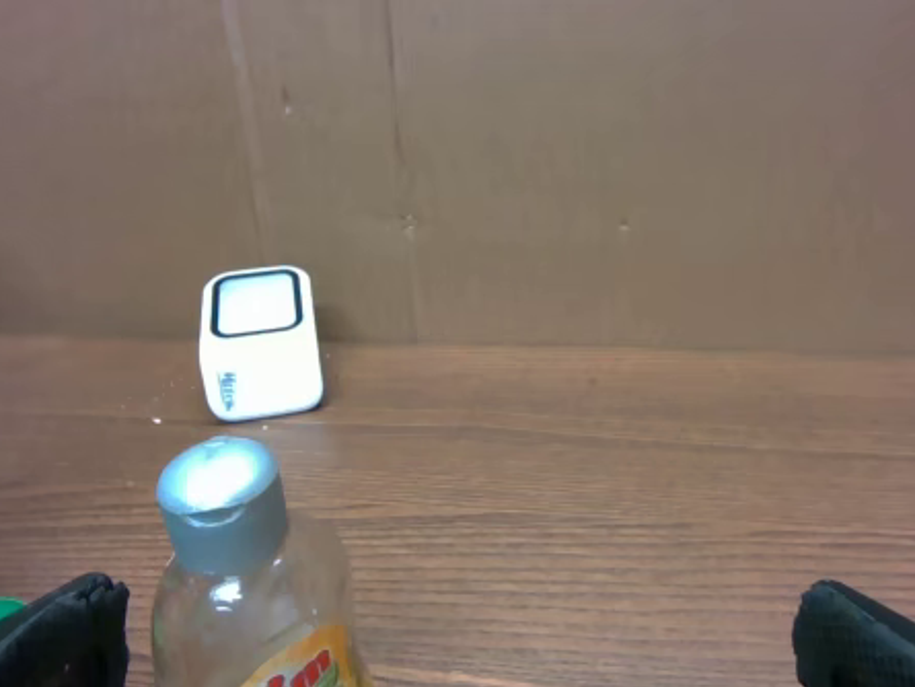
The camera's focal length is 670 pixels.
Making a collage where they overlap and the real depth order is kept, which of the white barcode scanner or the bottle located at 262,675 goes behind?
1: the white barcode scanner 2: the bottle
1: the white barcode scanner
Pulled directly away from the camera, would the bottle located at 262,675 lead the way ahead of the white barcode scanner?
1: no 2: yes
1: no
If the gripper moved sideways into the white barcode scanner, which side of the gripper, right or left, would lead into the contact, as the camera sees it?
1: right 2: left
2: left
Gripper shoves the white barcode scanner sideways, camera view: which way does it go, right or left?
1: right 2: left
2: left
Would you need to add to the bottle located at 262,675's x-coordinate to reach the centre's x?
1: no 2: yes
2: yes
If the picture were flipped upside down, would the white barcode scanner be above the bottle located at 262,675?
1: no 2: yes
1: no
